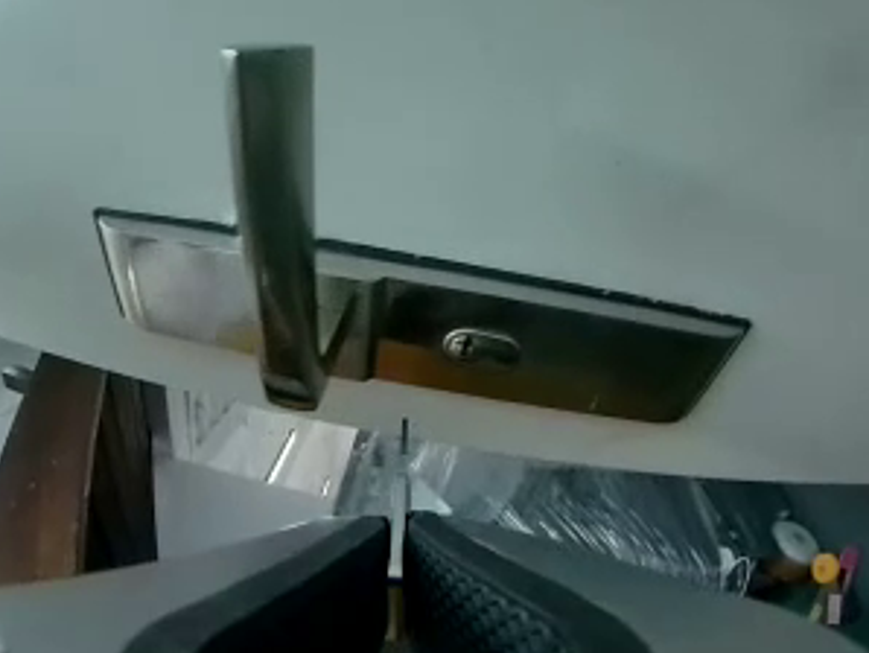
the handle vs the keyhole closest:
the handle
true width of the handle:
2.1 cm
